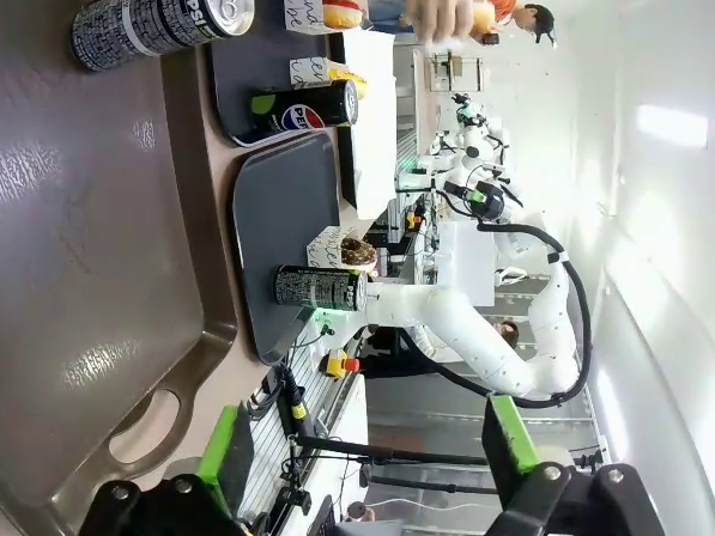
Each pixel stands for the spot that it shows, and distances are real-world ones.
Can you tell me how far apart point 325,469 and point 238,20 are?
3.659ft

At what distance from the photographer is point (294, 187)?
0.596 meters

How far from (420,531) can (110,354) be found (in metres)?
2.697

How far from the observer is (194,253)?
1.218 ft

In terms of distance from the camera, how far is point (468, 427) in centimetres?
281.0

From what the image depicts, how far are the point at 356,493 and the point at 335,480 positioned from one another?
284mm

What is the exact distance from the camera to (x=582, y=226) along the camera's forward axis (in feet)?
10.591

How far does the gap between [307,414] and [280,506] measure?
239 millimetres

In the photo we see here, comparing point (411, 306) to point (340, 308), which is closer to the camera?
point (340, 308)

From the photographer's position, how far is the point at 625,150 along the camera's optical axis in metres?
2.446

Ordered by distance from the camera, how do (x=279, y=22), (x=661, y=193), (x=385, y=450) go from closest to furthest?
(x=279, y=22) → (x=385, y=450) → (x=661, y=193)

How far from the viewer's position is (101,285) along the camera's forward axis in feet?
0.865

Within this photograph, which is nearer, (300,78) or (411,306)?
(300,78)

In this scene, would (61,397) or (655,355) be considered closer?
(61,397)

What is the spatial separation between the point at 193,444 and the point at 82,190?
0.263 m

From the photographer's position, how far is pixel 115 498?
7.9 centimetres

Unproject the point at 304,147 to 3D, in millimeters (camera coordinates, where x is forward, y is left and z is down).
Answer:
(627, 79, -180)

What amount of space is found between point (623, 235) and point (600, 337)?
2.613 ft

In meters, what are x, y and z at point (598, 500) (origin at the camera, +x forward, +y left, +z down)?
(0.079, -0.056, 0.053)

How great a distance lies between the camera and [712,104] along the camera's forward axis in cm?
146.2

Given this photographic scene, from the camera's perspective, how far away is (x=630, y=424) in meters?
2.239

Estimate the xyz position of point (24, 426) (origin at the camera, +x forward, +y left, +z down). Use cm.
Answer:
(19.2, 20.0, 9.3)

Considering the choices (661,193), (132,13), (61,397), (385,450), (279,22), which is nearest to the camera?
(132,13)
